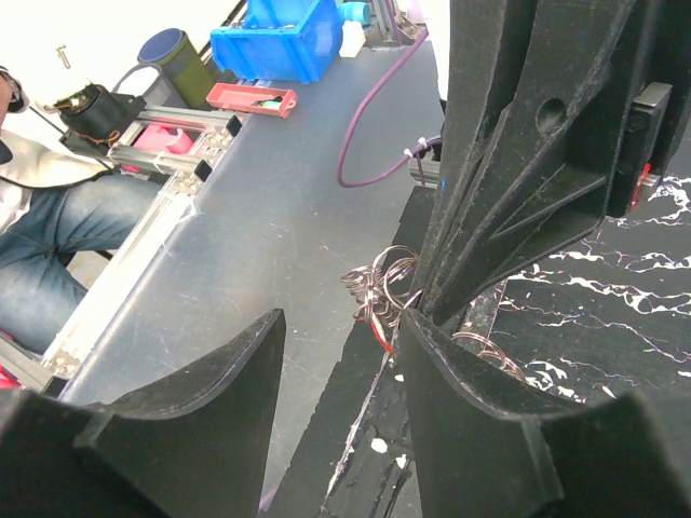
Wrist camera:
Can you measure pixel column 536, row 304 to pixel column 653, row 138 (mm)? Number only. Answer: 366
Which one's nearer, pixel column 370, row 447 or pixel column 201, row 25? Answer: pixel column 370, row 447
Between pixel column 370, row 447 and pixel column 423, row 263, what's the distance (mm)? Number only. Answer: 364
please estimate depth for pixel column 423, row 263
Use mm. Number only. Answer: 151
Depth to pixel column 653, row 138, please. Use mm. Number only. Answer: 135
how far pixel column 512, row 116 from pixel column 201, row 25
Use mm. Number only. Answer: 2933
Guess how far pixel column 512, row 116 is from the lens. Use mm. Number only. Answer: 124
